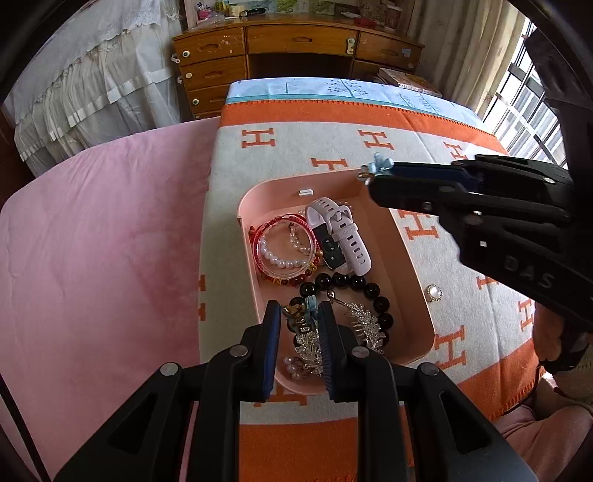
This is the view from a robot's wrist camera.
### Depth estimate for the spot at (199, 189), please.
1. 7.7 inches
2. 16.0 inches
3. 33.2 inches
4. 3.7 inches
2

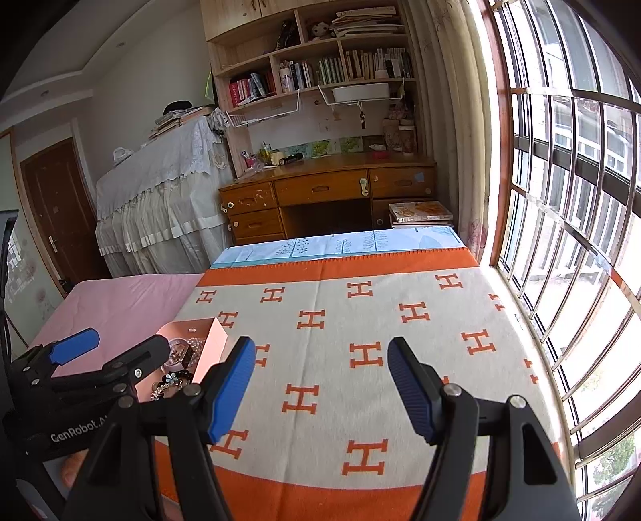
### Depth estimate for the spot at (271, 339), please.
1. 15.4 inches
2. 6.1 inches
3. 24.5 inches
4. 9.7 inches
1

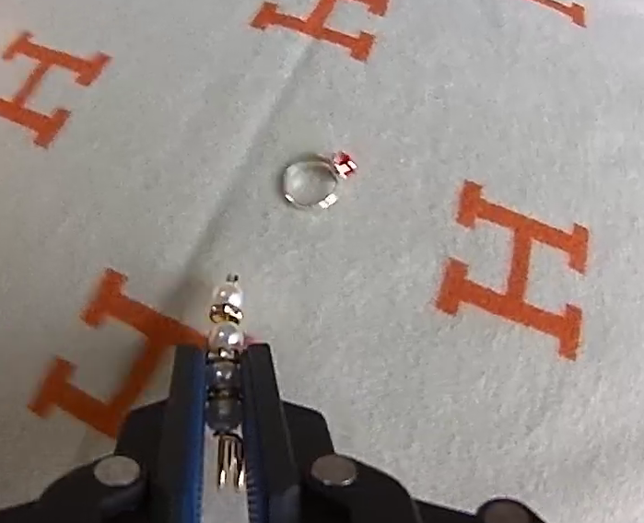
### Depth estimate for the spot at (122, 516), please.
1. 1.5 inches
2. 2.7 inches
2

